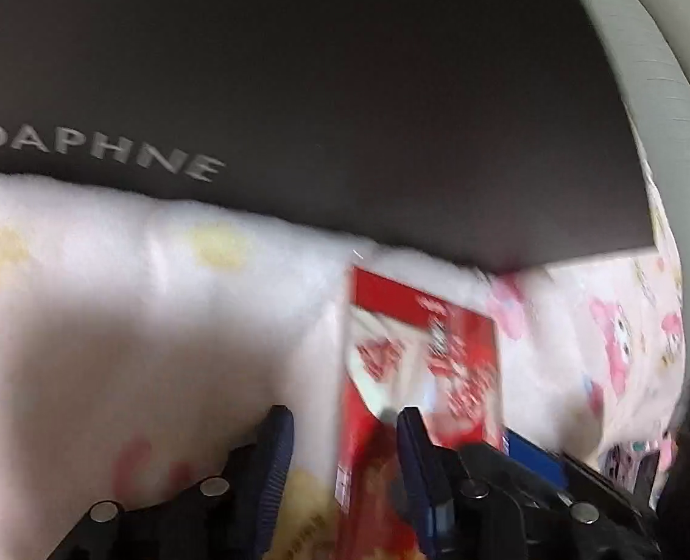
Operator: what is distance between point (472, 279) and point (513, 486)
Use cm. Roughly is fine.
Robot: Roughly 11 centimeters in a straight line.
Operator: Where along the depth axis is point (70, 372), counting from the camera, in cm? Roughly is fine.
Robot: Its depth is about 7 centimeters.
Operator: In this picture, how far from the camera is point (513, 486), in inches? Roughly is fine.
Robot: Point (513, 486) sits about 4 inches away.
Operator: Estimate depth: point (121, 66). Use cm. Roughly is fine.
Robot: Roughly 6 centimeters from the viewpoint.
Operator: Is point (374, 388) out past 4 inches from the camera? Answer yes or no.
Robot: Yes
